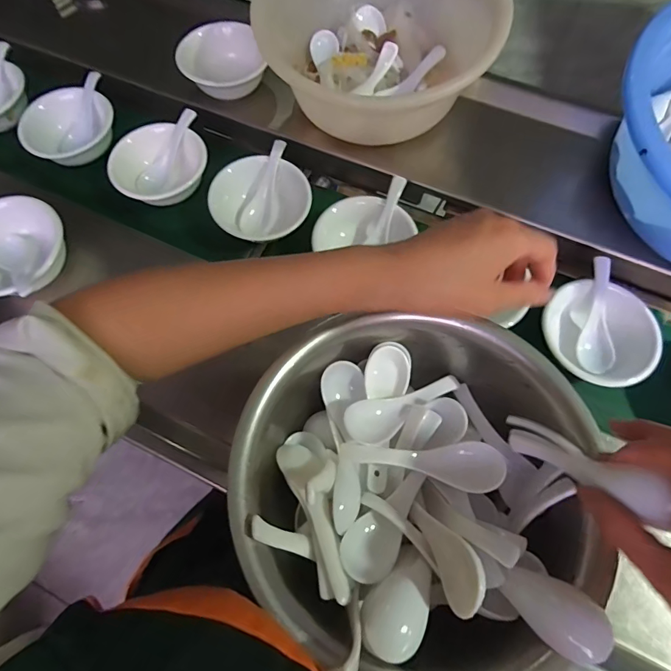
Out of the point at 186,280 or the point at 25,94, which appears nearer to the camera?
the point at 186,280

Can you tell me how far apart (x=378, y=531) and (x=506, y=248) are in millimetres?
211

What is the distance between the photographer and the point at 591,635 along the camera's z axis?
0.787ft

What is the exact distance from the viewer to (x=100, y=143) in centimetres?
54.7

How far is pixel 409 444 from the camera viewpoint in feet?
1.070

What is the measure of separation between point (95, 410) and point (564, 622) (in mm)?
296

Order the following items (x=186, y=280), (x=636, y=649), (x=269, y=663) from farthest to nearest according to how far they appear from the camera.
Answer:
(x=636, y=649)
(x=186, y=280)
(x=269, y=663)

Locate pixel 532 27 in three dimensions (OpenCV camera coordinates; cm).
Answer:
(87.0, -136.0, 185.7)

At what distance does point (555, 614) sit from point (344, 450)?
6.36 inches

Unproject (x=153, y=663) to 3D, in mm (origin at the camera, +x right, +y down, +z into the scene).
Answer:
(-72, 129, 165)

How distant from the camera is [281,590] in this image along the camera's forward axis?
0.833 ft

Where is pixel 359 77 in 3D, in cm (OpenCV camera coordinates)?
(3.0, -31.9, 51.9)

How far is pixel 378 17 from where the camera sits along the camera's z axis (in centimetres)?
53.5

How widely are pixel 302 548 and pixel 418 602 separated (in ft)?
0.264

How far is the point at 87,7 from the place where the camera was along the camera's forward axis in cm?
64.6

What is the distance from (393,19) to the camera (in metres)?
0.532

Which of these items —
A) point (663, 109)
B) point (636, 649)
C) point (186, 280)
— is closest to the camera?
point (186, 280)

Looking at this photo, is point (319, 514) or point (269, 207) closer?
point (319, 514)

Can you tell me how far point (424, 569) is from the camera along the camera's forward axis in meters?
0.287

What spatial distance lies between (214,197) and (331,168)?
15.5 centimetres

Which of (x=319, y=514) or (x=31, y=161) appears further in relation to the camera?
(x=31, y=161)

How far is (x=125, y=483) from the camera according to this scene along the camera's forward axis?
1181 mm

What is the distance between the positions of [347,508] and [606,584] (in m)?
0.165
